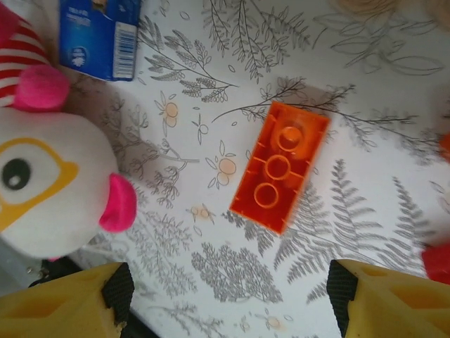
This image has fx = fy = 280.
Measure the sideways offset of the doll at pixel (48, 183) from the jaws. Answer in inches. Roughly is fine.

4 inches to the left

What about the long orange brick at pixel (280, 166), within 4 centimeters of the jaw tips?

nope

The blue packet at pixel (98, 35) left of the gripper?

yep

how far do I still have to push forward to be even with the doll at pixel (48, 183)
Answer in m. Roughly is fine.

approximately 0.08 meters

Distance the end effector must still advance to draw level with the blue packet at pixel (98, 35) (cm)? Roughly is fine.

approximately 13 centimeters

